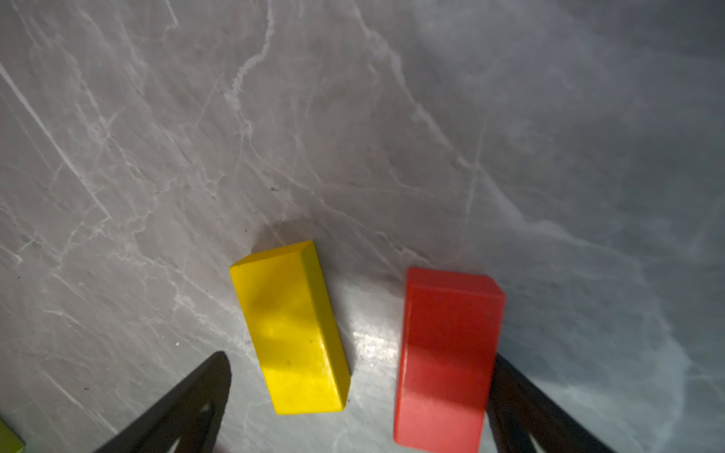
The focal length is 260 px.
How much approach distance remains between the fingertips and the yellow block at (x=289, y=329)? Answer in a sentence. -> The yellow block at (x=289, y=329) lies ahead of the gripper tips, along the gripper axis, by 0.5 cm.
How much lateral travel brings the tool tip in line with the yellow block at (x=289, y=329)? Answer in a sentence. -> Measured sideways from the fingers, the position of the yellow block at (x=289, y=329) is 2.3 cm to the left.
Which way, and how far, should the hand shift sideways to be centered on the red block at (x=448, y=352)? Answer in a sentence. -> Laterally, the red block at (x=448, y=352) lies away from the gripper tips by 3.1 cm to the right.
